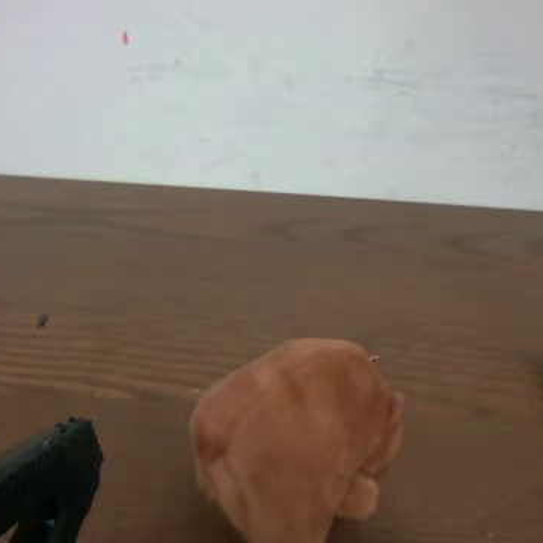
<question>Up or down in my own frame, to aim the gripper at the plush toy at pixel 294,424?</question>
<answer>down</answer>
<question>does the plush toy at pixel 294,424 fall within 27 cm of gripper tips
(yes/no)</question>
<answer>yes</answer>
